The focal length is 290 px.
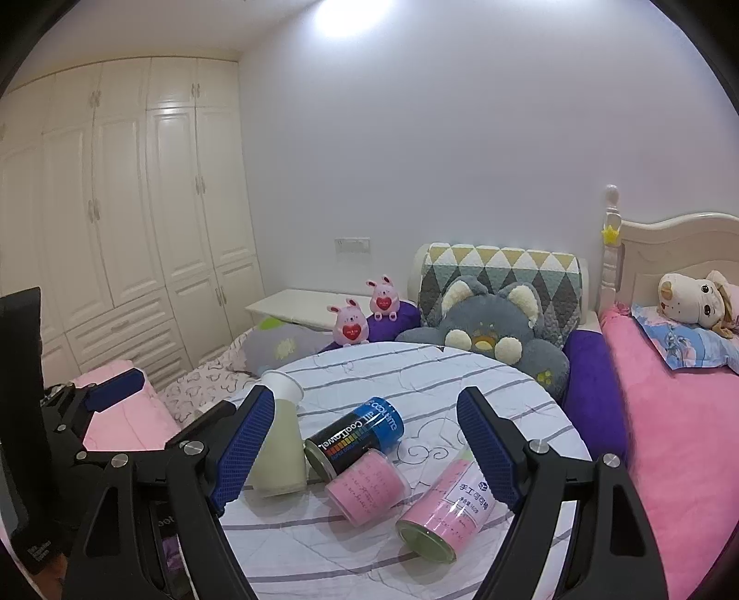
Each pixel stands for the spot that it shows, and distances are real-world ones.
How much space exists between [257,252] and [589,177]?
2.193m

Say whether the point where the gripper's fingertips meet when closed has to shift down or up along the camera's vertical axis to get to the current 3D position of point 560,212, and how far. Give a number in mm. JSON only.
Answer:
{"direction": "up", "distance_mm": 457}

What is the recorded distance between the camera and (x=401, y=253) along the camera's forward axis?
1.416m

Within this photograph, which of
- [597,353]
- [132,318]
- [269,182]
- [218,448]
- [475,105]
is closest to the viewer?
[218,448]

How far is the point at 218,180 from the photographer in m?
1.712

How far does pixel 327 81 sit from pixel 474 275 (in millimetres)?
1372

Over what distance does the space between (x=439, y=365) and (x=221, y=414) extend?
43.2cm

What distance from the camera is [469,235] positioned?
118.1cm

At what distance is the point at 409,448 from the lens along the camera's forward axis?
0.336 metres

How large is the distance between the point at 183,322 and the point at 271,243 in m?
0.857

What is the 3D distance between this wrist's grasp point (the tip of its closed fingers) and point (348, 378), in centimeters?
37.7

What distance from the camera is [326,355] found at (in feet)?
1.913

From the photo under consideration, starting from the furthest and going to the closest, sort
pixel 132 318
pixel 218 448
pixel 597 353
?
1. pixel 132 318
2. pixel 597 353
3. pixel 218 448

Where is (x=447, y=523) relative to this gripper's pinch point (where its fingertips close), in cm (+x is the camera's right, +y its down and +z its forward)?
(6.5, 12.8, 4.6)

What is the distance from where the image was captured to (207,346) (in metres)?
1.844

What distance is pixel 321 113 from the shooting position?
133.2cm

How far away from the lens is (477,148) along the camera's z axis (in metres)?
0.992

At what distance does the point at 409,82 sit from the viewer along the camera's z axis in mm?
1005

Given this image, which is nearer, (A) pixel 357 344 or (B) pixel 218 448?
(B) pixel 218 448

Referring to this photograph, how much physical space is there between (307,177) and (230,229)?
2.445 feet

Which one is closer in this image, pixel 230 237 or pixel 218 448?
pixel 218 448

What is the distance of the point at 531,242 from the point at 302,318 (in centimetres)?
116.7

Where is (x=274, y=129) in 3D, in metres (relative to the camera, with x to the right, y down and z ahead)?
(-0.614, -1.270, 1.564)

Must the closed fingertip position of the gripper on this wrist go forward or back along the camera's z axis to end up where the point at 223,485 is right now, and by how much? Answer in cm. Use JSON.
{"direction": "back", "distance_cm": 6.5}

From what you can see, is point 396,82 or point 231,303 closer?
point 396,82

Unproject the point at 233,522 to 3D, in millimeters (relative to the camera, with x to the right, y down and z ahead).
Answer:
(-148, 233, 233)

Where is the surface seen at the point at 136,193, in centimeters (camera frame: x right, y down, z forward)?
(-143.5, -77.5, 123.4)
